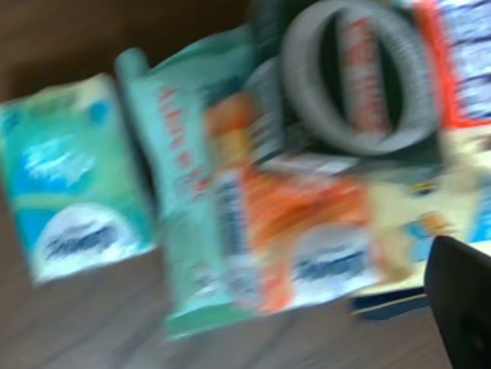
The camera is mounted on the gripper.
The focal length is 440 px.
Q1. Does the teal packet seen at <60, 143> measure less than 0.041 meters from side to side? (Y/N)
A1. N

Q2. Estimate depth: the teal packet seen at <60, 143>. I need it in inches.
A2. The range from the camera to the teal packet seen at <60, 143> is 6.9 inches.

